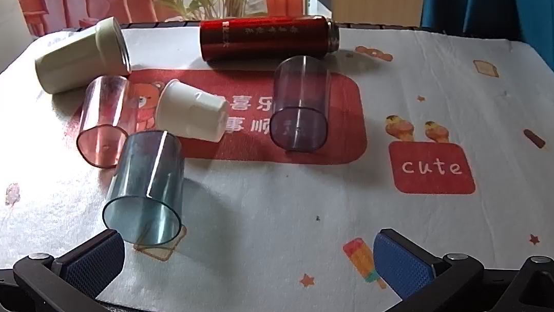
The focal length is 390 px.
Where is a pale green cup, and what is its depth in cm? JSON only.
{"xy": [79, 59], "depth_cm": 49.8}
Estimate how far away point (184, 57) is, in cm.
58.5
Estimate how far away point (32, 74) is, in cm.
59.6
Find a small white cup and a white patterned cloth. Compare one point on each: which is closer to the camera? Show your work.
Small white cup: pixel (193, 116), depth ≈ 40.5 cm
White patterned cloth: pixel (447, 70), depth ≈ 51.5 cm
Compare the depths: 40.5 < 51.5
Closer to the camera: small white cup
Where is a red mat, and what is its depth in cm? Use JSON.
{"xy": [349, 142], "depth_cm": 42.0}
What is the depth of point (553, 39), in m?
0.445
